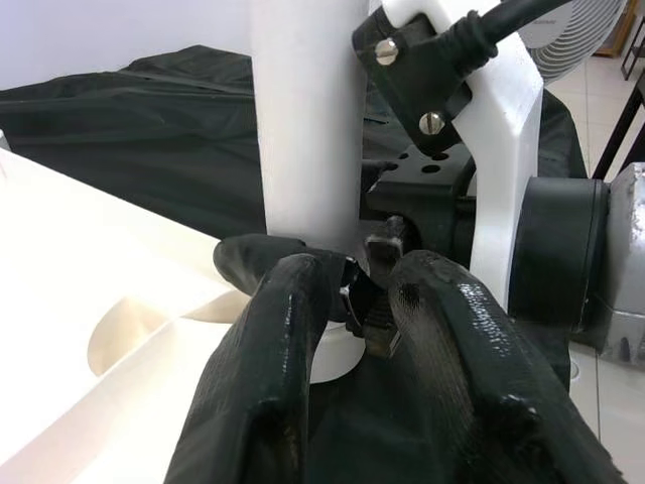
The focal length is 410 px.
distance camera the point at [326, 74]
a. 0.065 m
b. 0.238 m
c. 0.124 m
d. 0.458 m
c
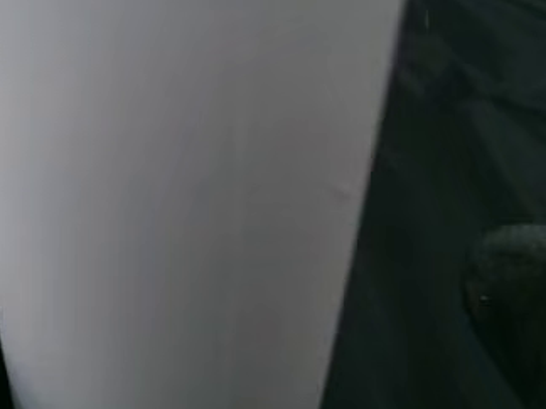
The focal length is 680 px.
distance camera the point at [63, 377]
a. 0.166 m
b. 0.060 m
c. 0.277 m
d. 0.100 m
b
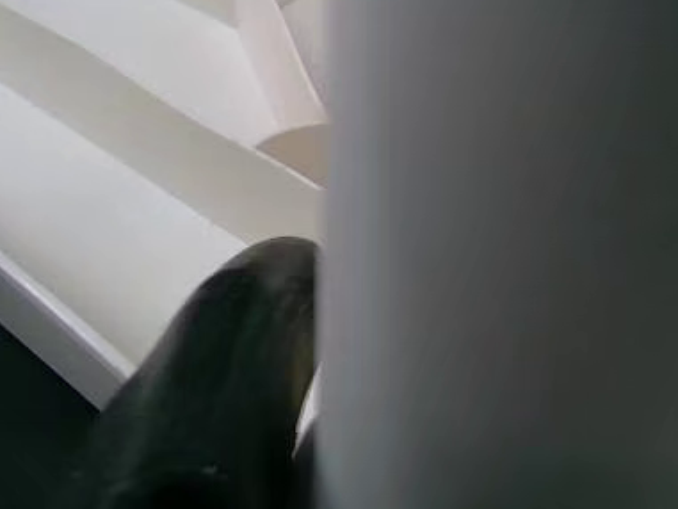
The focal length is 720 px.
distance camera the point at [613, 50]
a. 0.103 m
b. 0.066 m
b
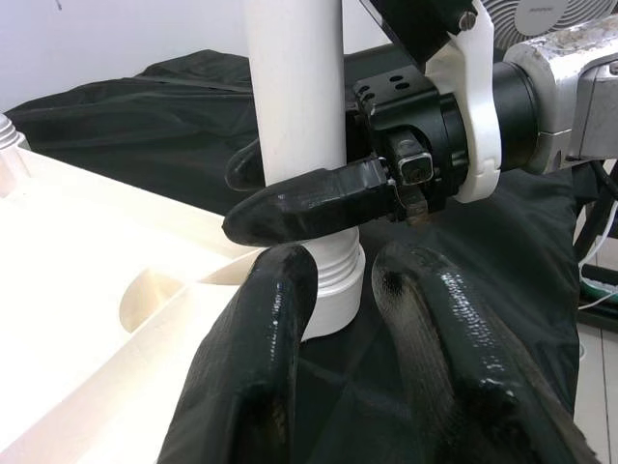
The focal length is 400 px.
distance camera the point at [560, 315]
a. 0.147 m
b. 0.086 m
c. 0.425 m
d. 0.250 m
d
